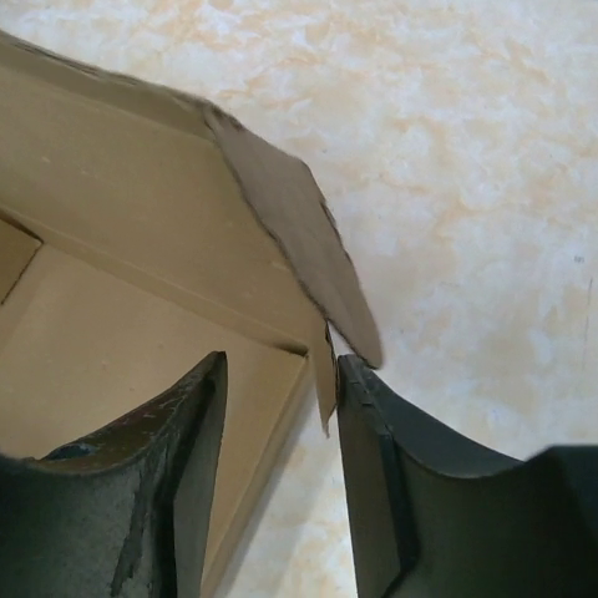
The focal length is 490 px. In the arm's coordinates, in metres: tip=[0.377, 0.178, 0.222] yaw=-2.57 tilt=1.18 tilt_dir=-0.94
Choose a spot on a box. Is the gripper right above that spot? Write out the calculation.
Box: at (141, 237)
Spot straight below the gripper: (315, 417)
Offset right in the picture ≈ -0.083 m
Offset up in the picture ≈ 0.083 m
Picture right, in the arm's axes = (cos(yaw), sin(yaw)) = (cos(-2.57), sin(-2.57)) = (-0.841, -0.541)
Picture up, in the arm's axes = (-sin(yaw), cos(yaw)) = (0.541, -0.841)
Move = offset right × picture right + offset up × picture up = -0.083 × (-0.841, -0.541) + 0.083 × (0.541, -0.841) = (0.115, -0.025) m
Goal = tip + move = (0.377, 0.178) + (0.115, -0.025) = (0.492, 0.153) m
Distance to move = √(0.115² + (-0.025)²) = 0.118 m
Lined up (within 0.02 m)? 0.118 ≥ 0.02, so no
